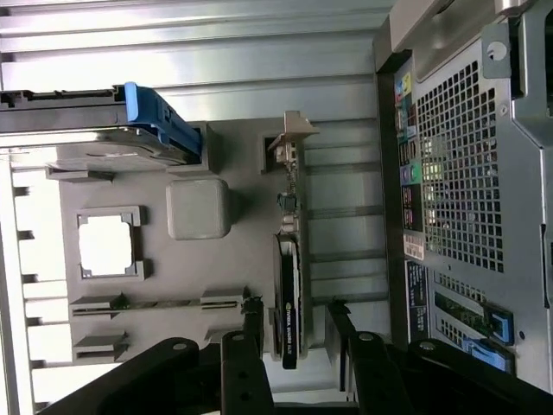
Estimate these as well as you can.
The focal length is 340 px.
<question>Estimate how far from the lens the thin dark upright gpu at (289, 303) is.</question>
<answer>From the viewpoint of this photo, the thin dark upright gpu at (289, 303) is 230 mm away.</answer>
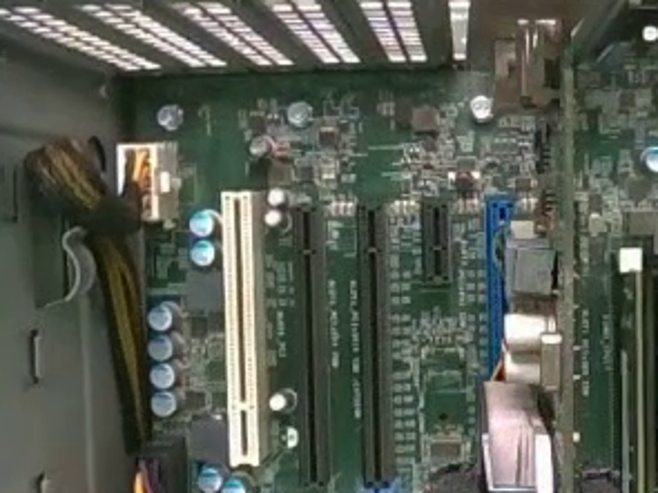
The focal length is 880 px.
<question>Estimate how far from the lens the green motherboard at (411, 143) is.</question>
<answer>From the viewpoint of this photo, the green motherboard at (411, 143) is 282 mm away.</answer>
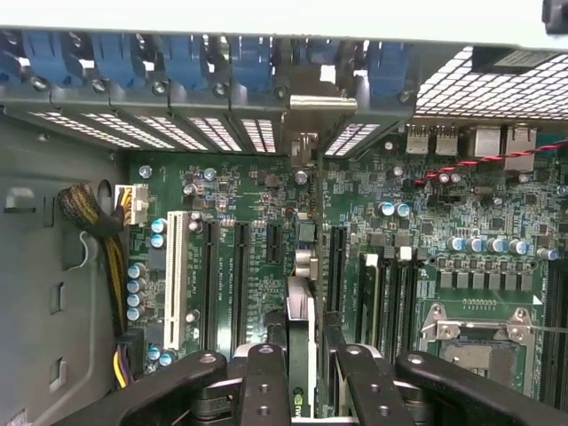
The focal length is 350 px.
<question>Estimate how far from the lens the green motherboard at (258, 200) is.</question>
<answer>From the viewpoint of this photo, the green motherboard at (258, 200) is 226 mm away.</answer>
